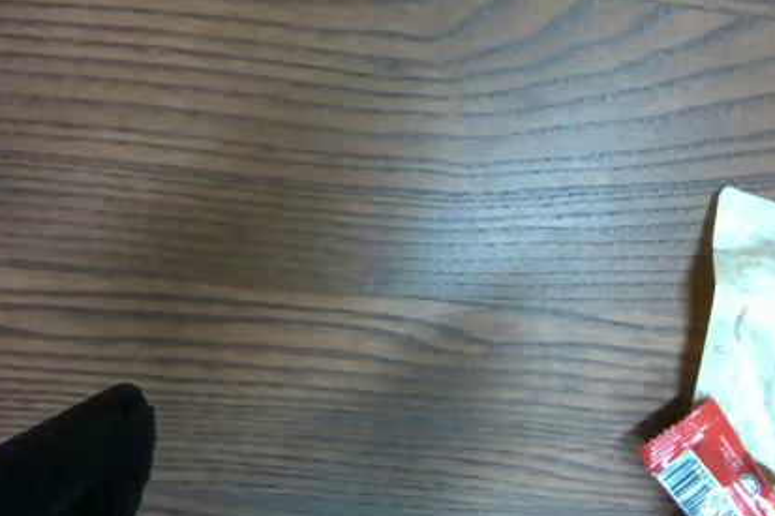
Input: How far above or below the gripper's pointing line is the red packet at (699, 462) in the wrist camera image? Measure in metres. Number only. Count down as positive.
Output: 0.102
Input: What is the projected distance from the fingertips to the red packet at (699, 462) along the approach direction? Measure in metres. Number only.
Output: 0.080
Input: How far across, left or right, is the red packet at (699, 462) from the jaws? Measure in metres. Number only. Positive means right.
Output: 0.082
